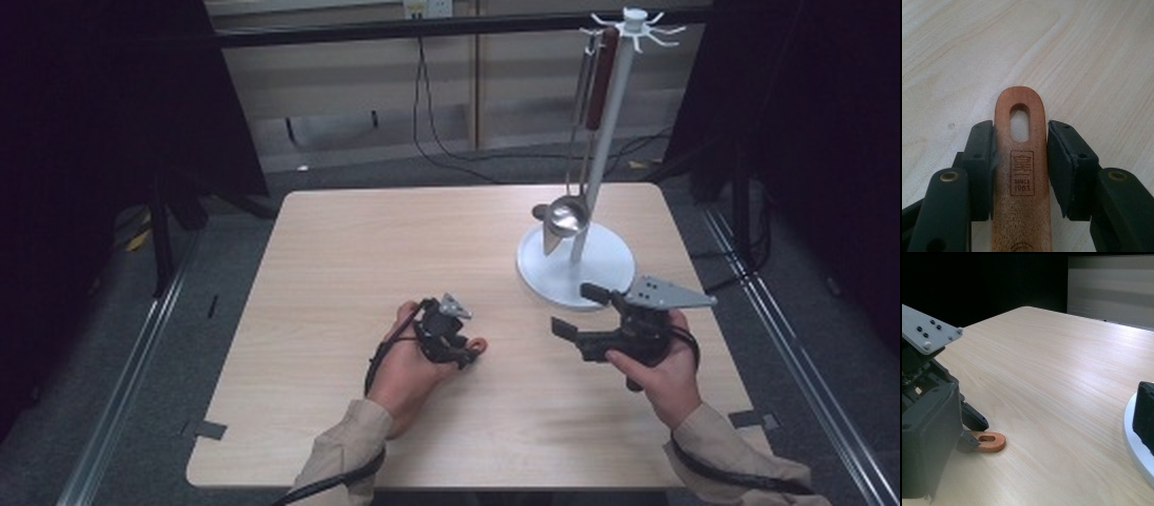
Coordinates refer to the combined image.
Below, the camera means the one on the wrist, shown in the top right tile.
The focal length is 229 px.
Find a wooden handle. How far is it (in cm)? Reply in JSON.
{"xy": [1021, 173], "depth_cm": 8.5}
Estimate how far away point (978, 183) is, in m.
0.07
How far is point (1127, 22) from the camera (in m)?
0.15
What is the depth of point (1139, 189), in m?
0.06
